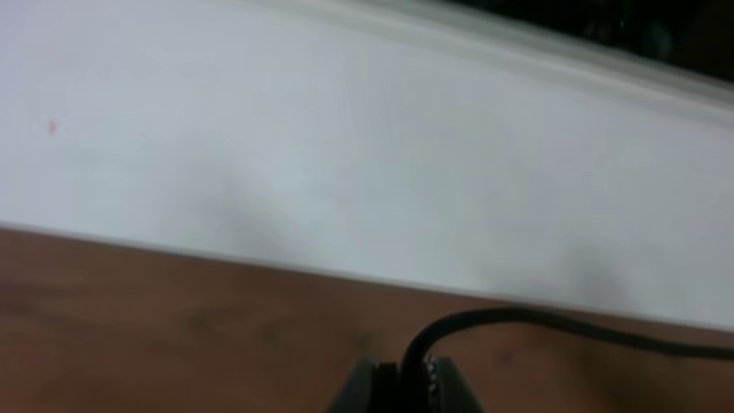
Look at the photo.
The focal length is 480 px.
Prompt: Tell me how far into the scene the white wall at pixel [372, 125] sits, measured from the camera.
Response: Somewhere near 51.2 centimetres.

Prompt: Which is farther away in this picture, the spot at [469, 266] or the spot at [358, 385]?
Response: The spot at [469, 266] sits farther back.

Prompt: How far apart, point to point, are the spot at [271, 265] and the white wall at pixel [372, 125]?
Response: It comes to 26.5 centimetres.

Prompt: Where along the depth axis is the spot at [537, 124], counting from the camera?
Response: That's 50.7 centimetres.

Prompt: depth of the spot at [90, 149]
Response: The depth is 53.9 centimetres.

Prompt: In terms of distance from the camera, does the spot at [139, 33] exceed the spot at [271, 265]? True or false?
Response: False.

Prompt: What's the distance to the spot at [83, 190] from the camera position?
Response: 57.9 centimetres, roughly.

